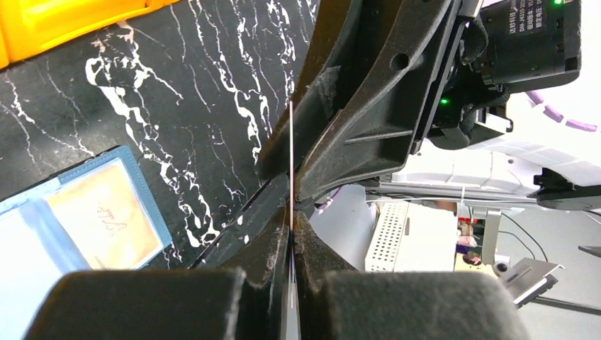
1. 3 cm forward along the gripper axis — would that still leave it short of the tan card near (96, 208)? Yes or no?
yes
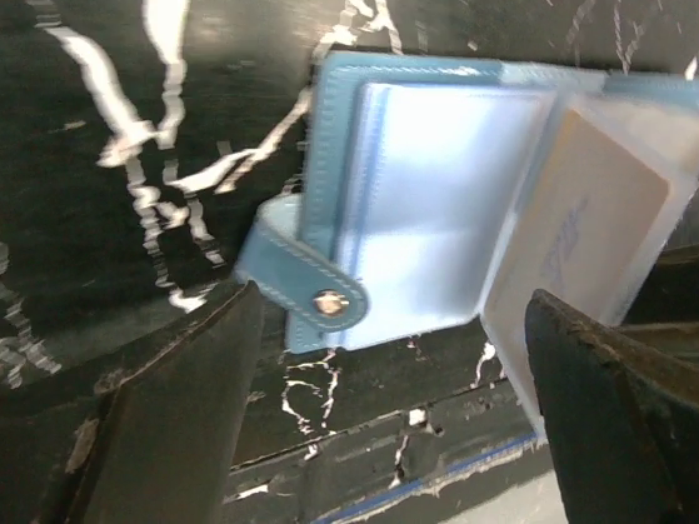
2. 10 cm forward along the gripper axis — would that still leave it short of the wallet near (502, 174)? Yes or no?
no
